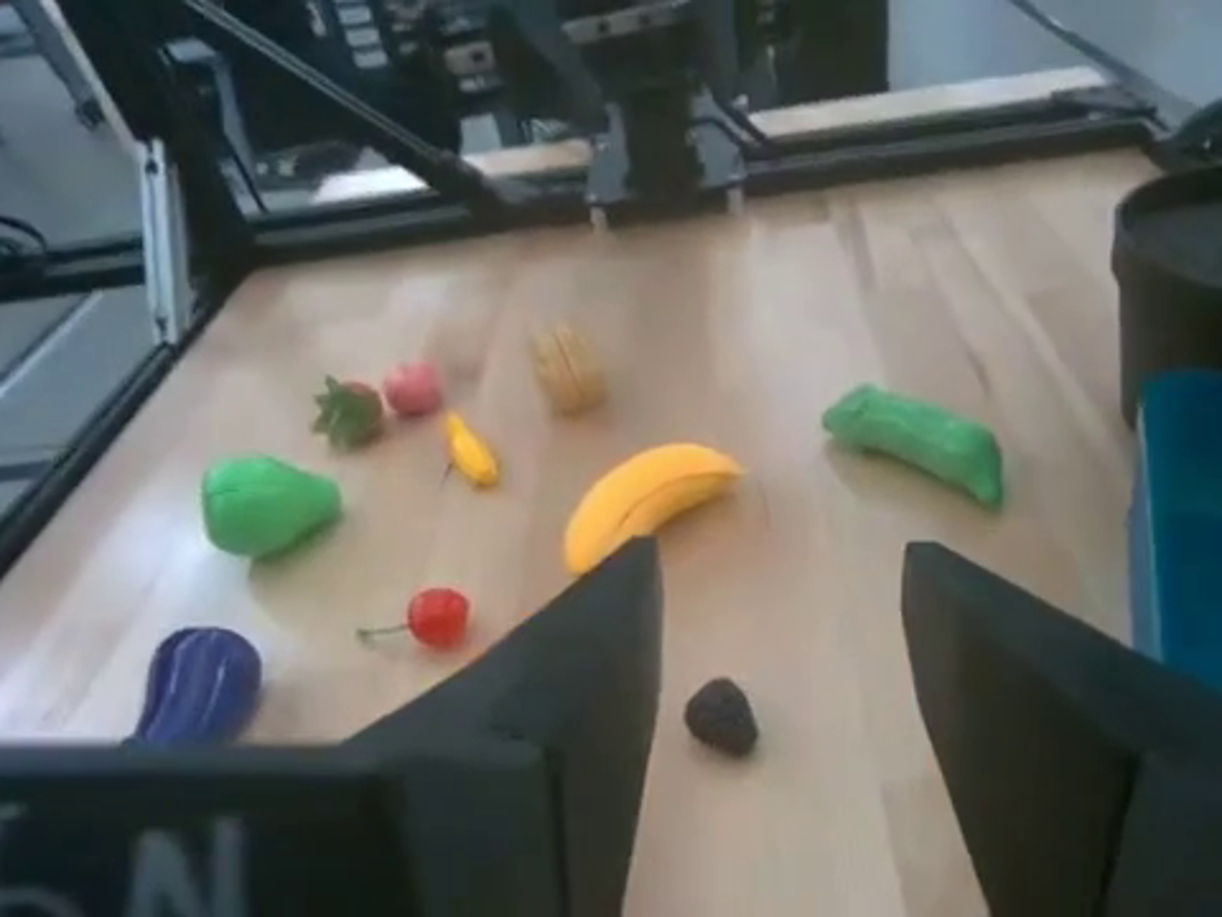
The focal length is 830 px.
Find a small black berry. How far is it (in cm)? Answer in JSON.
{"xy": [721, 722], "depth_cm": 29.1}
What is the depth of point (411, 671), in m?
0.346
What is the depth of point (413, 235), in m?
0.670
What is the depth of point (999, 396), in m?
0.434
